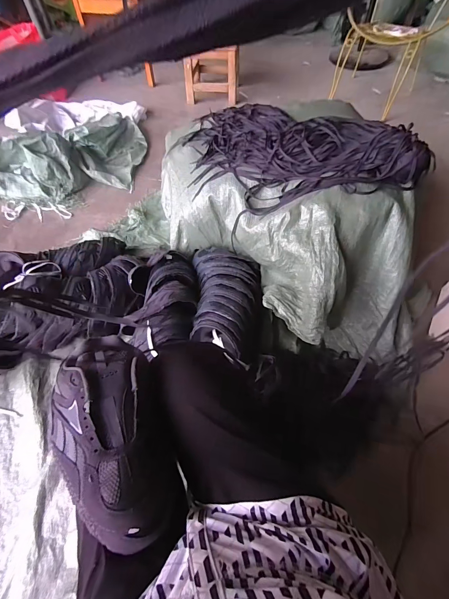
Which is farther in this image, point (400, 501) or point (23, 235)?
point (23, 235)

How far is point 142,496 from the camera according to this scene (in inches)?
13.71

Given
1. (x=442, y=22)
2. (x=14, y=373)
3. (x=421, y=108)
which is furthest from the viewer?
(x=421, y=108)

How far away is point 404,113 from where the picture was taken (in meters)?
1.79

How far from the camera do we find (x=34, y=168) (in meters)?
1.26

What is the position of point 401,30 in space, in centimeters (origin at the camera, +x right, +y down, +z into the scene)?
(98.3, -148.8, 169.0)

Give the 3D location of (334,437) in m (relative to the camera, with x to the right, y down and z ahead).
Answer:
(0.265, 0.335, 0.739)

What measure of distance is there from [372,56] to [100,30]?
278.9 centimetres

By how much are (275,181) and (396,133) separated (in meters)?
0.31

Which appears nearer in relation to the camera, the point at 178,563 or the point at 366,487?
the point at 178,563

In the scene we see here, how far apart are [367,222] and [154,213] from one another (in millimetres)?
819

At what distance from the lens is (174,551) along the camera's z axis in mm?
341

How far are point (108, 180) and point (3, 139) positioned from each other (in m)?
0.59

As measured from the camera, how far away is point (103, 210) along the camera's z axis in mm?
1297

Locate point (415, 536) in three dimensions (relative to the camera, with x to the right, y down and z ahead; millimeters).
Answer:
(388, 483, 621)

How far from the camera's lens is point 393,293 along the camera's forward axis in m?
0.81

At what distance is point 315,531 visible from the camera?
1.083ft

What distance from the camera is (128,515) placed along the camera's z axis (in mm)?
324

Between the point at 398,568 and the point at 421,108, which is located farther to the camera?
the point at 421,108

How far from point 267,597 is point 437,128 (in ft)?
7.26

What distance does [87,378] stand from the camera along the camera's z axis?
0.38 meters

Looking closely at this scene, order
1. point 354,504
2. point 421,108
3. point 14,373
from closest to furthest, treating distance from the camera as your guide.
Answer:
point 354,504, point 14,373, point 421,108

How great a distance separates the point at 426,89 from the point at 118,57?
2523mm
